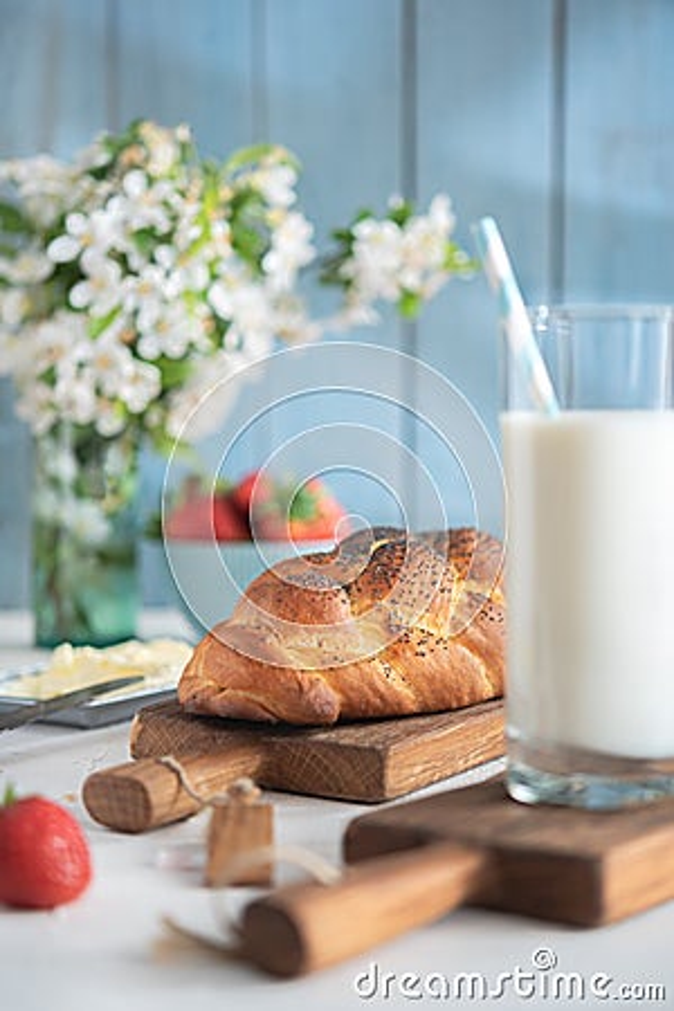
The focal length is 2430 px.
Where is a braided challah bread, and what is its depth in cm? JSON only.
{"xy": [360, 632], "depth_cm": 103.6}
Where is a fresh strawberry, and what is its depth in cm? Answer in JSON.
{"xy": [299, 515], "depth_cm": 117.5}
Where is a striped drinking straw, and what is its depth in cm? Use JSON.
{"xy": [515, 315], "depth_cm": 90.0}
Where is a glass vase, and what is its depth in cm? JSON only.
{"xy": [86, 538], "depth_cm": 147.0}
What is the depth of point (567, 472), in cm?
89.2
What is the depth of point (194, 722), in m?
1.030
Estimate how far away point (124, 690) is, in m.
1.187
